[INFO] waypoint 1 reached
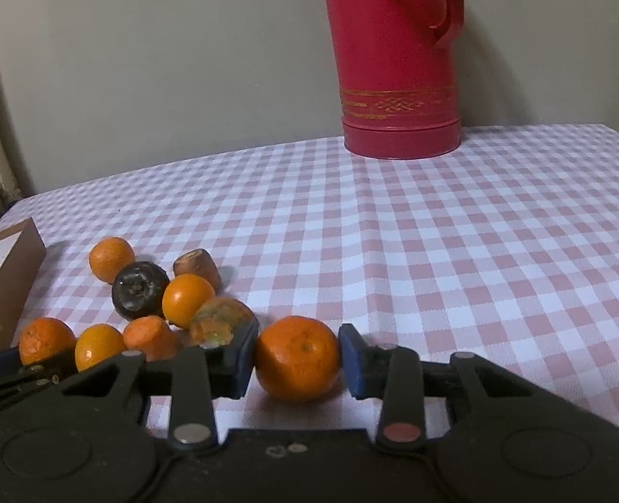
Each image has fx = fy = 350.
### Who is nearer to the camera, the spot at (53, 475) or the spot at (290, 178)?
The spot at (53, 475).

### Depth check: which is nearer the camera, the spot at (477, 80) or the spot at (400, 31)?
The spot at (400, 31).

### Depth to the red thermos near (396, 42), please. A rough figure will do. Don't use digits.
Three hundred fifteen millimetres.

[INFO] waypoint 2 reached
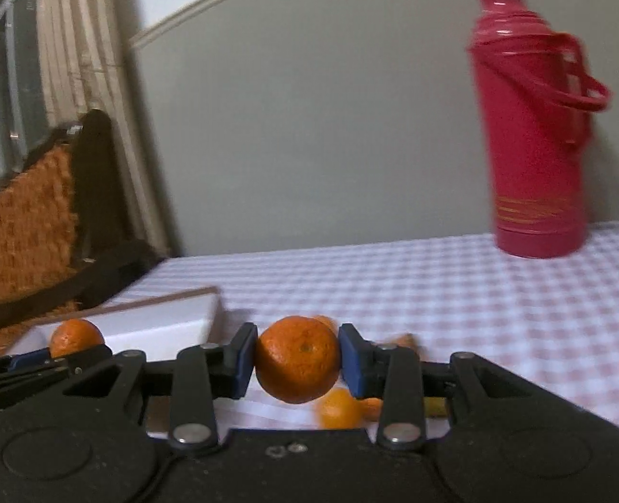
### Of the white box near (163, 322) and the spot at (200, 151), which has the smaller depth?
The white box near (163, 322).

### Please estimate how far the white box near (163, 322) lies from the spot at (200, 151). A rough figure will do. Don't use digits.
Four hundred eighteen millimetres.

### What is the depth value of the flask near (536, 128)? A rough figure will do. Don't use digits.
Three hundred fifty millimetres.

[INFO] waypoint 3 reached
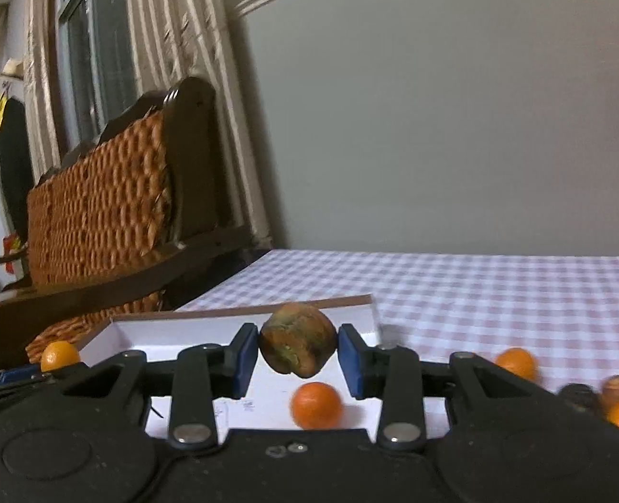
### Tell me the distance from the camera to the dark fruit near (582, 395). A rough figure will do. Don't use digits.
One hundred seventy millimetres.

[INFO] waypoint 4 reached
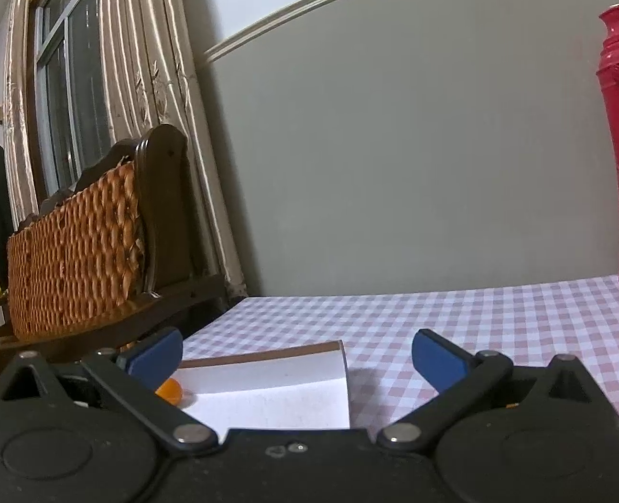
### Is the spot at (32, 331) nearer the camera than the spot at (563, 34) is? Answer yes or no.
No.

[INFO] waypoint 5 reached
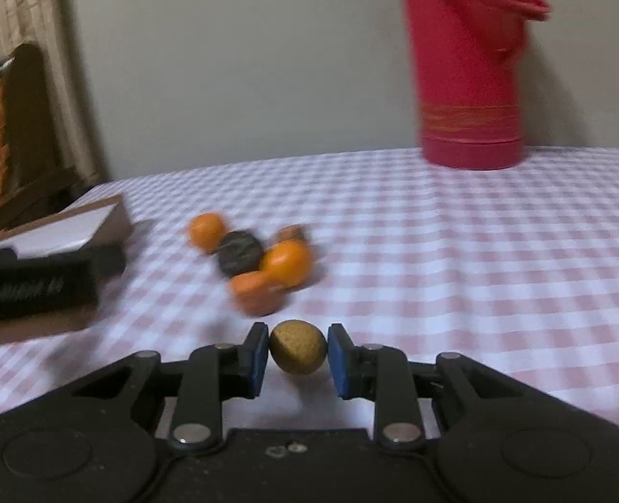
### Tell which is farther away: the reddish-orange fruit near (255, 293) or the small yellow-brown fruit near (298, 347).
The reddish-orange fruit.

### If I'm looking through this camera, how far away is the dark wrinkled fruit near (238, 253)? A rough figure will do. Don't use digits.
Two hundred fifty-five millimetres.

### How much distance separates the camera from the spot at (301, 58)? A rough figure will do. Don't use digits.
Five hundred nineteen millimetres.

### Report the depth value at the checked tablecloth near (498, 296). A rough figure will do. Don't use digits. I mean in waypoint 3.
Three hundred eighty-three millimetres.

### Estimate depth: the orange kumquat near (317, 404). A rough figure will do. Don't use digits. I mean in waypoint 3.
Two hundred twenty-seven millimetres.

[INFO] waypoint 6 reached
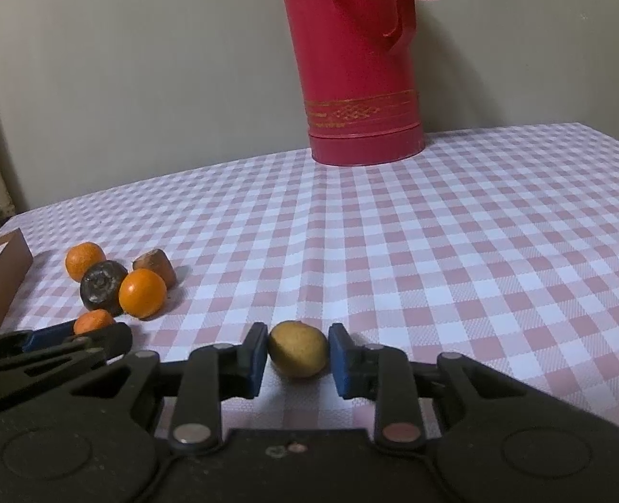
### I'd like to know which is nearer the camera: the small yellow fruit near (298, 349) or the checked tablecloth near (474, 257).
The small yellow fruit.

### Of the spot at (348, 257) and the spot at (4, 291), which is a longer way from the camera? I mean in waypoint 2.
The spot at (4, 291).

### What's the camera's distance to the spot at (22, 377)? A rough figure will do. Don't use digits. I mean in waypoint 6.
Eighty-seven millimetres.

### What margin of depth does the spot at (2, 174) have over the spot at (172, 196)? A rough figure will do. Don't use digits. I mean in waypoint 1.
One hundred forty-four millimetres.

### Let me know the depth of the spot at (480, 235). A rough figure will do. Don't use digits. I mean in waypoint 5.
Two hundred sixty-four millimetres.

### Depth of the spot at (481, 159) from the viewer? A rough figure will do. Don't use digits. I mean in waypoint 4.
Four hundred eighty-three millimetres.

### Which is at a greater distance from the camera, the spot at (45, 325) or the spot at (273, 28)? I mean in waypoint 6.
The spot at (273, 28).

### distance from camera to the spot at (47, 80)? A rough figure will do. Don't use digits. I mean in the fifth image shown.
Five hundred eighty-six millimetres.

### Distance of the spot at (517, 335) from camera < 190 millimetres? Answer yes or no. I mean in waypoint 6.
Yes.

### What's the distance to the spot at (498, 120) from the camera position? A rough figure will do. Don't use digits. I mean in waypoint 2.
Three hundred ninety millimetres.

